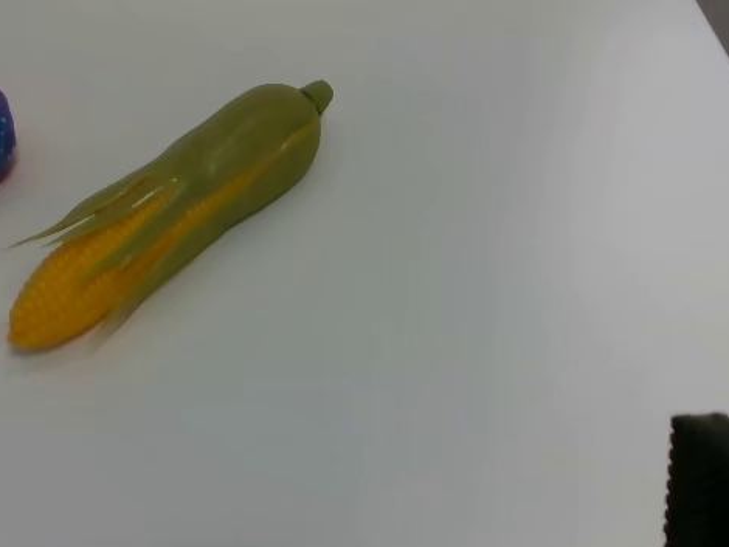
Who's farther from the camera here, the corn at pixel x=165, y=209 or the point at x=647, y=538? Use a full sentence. Comparing the point at x=647, y=538 and the corn at pixel x=165, y=209, the more distant object is the corn at pixel x=165, y=209.
